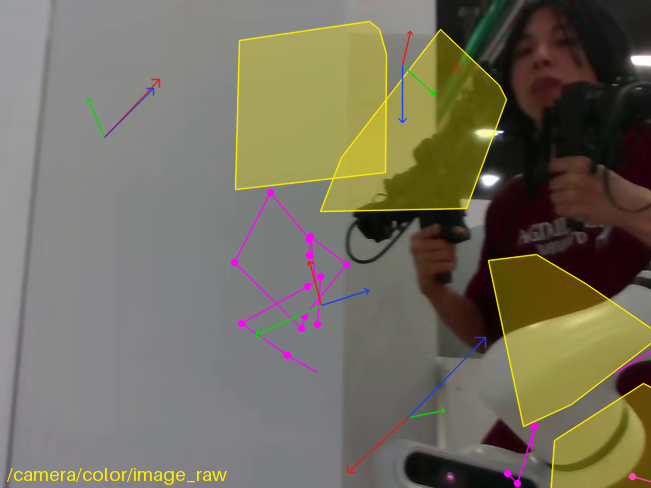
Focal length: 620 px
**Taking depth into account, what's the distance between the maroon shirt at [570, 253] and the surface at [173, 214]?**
Around 62.5 centimeters.

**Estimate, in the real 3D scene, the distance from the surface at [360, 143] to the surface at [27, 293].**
Around 135.7 centimeters.

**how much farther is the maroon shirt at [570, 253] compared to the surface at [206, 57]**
Around 20.5 centimeters.

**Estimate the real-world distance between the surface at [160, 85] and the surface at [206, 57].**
Around 6.9 centimeters.

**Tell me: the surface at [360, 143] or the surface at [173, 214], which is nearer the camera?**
The surface at [173, 214].

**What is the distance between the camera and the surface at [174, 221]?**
Around 75.8 centimeters.

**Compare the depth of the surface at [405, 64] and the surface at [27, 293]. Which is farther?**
The surface at [405, 64].

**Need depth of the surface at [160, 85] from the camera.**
Around 77.7 centimeters.

